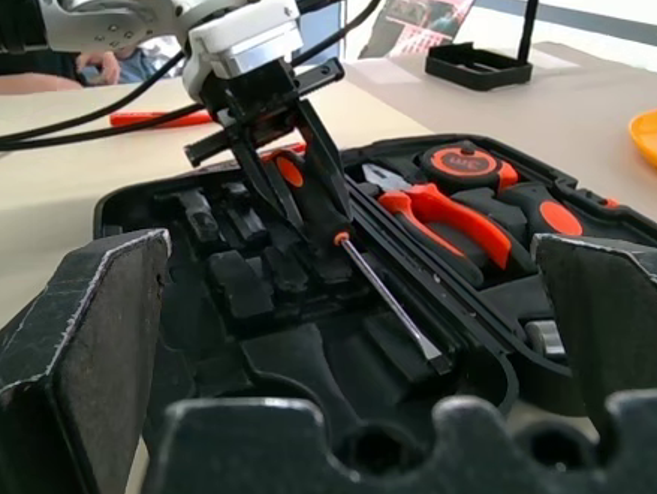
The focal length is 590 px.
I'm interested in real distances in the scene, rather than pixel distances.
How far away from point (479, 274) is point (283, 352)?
109 millimetres

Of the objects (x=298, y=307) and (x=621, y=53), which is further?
(x=621, y=53)

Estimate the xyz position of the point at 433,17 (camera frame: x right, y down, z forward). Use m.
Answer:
(0.181, -0.397, 1.021)

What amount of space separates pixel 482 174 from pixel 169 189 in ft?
0.67

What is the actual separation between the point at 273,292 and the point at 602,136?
15.78 inches

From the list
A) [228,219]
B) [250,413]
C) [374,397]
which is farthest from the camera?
[228,219]

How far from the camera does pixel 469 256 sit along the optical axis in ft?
1.06

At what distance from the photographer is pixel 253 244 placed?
13.27 inches

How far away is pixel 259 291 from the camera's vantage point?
289 millimetres

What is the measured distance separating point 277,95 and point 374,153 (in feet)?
0.44

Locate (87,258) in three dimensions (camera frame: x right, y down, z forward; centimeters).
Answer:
(-3.1, 0.1, 7.6)

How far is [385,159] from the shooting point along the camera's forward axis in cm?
43.0

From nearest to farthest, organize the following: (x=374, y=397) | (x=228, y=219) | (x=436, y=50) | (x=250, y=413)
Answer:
(x=250, y=413) < (x=374, y=397) < (x=228, y=219) < (x=436, y=50)

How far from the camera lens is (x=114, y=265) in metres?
0.08

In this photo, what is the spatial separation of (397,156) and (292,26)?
0.16 meters

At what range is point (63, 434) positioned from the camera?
0.198 feet

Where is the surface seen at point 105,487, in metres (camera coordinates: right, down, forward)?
(-0.025, 0.027, 0.067)

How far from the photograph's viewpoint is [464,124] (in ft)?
1.88

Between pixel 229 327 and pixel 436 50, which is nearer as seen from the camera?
pixel 229 327

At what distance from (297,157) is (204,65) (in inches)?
2.87

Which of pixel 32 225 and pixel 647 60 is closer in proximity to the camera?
pixel 32 225

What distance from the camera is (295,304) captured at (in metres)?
0.29

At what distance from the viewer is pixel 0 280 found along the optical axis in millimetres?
326
